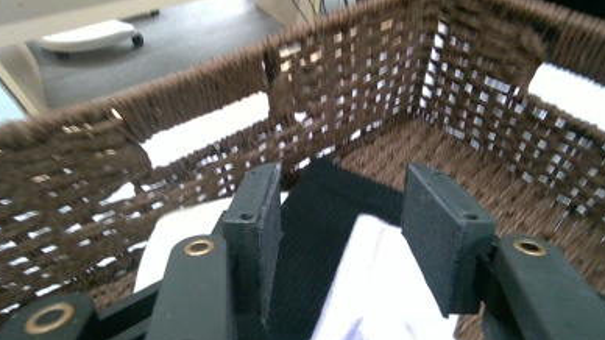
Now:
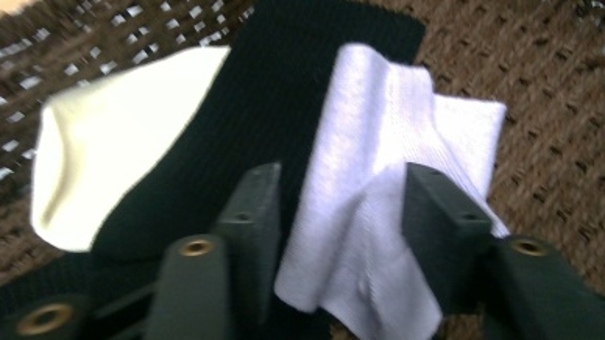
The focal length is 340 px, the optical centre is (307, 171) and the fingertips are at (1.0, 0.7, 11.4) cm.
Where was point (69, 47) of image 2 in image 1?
[187, 186]
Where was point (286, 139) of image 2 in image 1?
[316, 265]
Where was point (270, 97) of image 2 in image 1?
[309, 235]
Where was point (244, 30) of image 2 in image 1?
[297, 186]
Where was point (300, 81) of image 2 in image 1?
[330, 227]
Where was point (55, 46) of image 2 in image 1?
[179, 185]
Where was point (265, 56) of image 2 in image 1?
[309, 206]
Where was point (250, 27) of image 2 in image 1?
[301, 185]
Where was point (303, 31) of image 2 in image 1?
[335, 194]
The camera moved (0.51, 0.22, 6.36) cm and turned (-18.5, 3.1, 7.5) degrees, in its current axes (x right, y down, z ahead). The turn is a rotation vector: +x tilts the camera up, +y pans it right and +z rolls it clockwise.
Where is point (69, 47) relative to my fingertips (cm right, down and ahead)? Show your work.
Match in image 1: (187, 186)
Lens distortion: small
With the camera's turn undone = (187, 186) rotated by (18.5, -3.1, -7.5) degrees = (157, 91)
Parallax in x = 157 - 69 = 88 px
Pixels from centre = 157 - 307 = -150 px
Depth = (focal length · move right - pixels from centre · move ahead) / parallax = (340 · 0.51 - (-150) · 6.36) / 88 = (173.4 - (-954)) / 88 = 1127.4 / 88 = 12.8 cm
Right of the camera = (x - centre x) · depth / focal length = (69 - 307) · 12.8 / 340 = -9.0 cm
Down from the camera = (y - centre y) · depth / focal length = (47 - 171) · 12.8 / 340 = -4.7 cm
From the fingertips = (right, down, depth) - fingertips = (-9.0, -4.7, 12.8) - (1.0, 0.7, 11.4) = (-10.0, -5.4, 1.4) cm
Would closing now pinch that exact spot? no
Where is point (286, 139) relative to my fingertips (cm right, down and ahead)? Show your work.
Match in image 1: (316, 265)
Lens distortion: small, but there's too little parallax to triangulate reliably
Depth ≈ 12.6 cm
Right of the camera = (x - centre x) · depth / focal length = (286 - 307) · 12.6 / 340 = -0.8 cm
Down from the camera = (y - centre y) · depth / focal length = (139 - 171) · 12.6 / 340 = -1.2 cm
From the fingertips = (right, down, depth) - fingertips = (-0.8, -1.2, 12.6) - (1.0, 0.7, 11.4) = (-1.8, -1.9, 1.2) cm
Would closing now pinch that exact spot? no
